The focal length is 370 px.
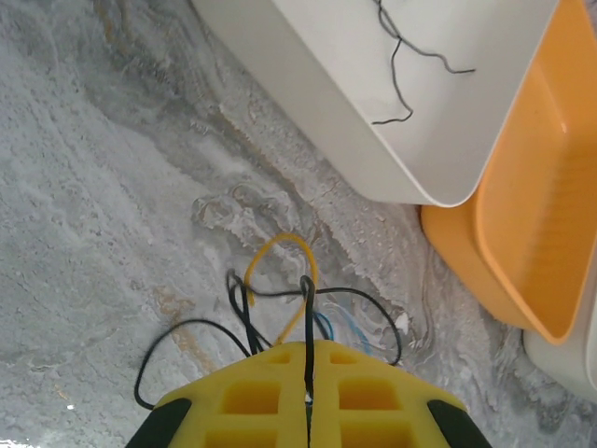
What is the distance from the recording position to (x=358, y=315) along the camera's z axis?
0.311m

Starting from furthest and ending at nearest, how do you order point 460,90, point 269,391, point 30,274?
point 460,90, point 30,274, point 269,391

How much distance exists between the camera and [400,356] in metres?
0.344

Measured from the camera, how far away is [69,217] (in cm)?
19.0

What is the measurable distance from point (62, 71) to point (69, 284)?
4.37 inches

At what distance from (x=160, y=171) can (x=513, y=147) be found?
428 mm

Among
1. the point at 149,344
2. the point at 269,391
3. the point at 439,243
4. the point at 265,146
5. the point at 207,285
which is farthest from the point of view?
the point at 439,243

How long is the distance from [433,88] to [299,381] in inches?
13.99

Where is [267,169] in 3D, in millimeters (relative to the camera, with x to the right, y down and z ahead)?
(-25, -39, 259)

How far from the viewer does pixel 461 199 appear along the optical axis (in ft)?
0.870

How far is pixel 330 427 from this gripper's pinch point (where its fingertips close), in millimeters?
37

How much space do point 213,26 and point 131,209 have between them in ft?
0.393

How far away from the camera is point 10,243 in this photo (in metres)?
0.176

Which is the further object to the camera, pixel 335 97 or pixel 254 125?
pixel 254 125

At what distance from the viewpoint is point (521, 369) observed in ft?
1.601

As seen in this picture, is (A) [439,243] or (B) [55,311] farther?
(A) [439,243]

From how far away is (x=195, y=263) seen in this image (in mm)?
230

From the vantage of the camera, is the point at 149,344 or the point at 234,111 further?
the point at 234,111

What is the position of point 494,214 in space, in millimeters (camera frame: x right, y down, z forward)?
(227, -12, 430)

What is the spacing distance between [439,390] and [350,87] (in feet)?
0.891

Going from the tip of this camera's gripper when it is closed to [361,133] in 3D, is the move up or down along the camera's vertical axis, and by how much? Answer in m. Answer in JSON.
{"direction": "up", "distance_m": 0.090}

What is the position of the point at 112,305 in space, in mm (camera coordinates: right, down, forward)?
(-106, 45, 202)

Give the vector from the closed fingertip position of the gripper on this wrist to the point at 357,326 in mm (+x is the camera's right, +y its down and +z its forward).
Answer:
(45, 51, 218)

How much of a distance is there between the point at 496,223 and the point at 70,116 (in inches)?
17.02

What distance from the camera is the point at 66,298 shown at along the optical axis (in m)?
0.190

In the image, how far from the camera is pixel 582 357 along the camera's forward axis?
0.416m

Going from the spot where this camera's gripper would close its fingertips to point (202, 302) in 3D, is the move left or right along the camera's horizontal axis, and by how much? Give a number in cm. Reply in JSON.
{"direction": "left", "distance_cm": 6.5}
